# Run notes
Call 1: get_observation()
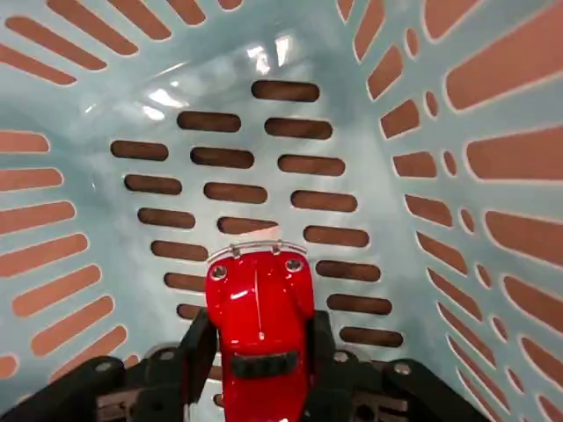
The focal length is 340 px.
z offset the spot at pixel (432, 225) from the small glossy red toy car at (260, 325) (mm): 22
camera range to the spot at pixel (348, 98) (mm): 184
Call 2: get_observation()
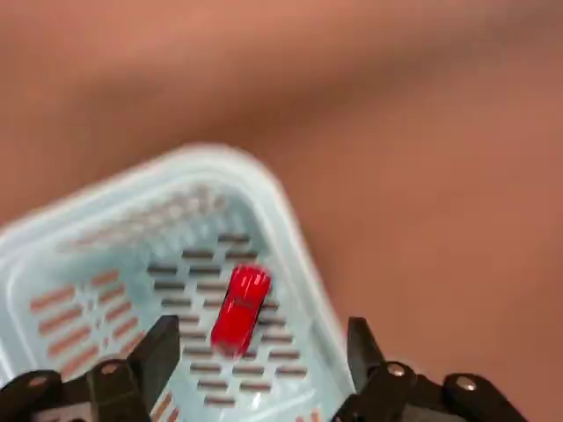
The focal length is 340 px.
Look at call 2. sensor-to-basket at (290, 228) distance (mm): 231
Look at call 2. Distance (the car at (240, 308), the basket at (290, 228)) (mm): 171
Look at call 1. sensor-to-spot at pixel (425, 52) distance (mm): 99
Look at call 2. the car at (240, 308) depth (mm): 367
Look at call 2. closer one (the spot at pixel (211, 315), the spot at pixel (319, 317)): spot at pixel (319, 317)
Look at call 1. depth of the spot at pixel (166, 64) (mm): 188
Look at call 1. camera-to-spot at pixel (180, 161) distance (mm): 202
